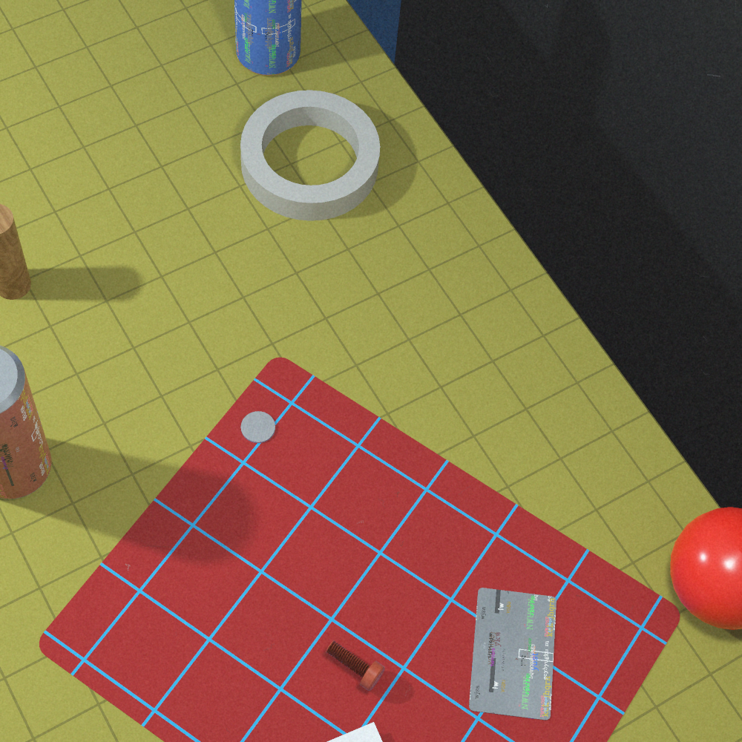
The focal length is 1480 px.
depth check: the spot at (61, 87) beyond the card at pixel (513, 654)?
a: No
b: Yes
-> b: Yes
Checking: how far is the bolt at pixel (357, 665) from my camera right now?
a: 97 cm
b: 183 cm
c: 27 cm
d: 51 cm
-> a: 97 cm
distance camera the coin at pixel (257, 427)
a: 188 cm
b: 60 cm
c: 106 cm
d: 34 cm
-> c: 106 cm
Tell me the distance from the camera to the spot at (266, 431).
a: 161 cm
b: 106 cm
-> b: 106 cm
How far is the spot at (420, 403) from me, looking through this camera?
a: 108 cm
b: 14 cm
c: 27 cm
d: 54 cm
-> a: 108 cm
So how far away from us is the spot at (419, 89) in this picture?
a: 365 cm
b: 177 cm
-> b: 177 cm
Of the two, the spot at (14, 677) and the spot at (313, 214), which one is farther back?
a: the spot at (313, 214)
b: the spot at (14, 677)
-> a: the spot at (313, 214)
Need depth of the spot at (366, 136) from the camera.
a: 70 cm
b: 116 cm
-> b: 116 cm
